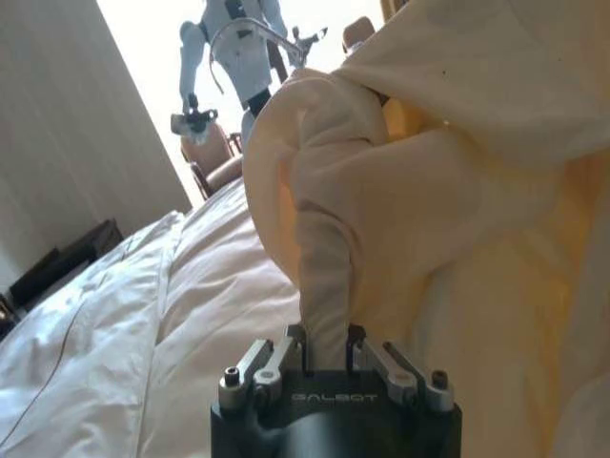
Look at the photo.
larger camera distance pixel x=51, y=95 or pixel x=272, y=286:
pixel x=51, y=95
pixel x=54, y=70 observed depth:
8 ft
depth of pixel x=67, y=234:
9 ft
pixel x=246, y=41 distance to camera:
5 ft
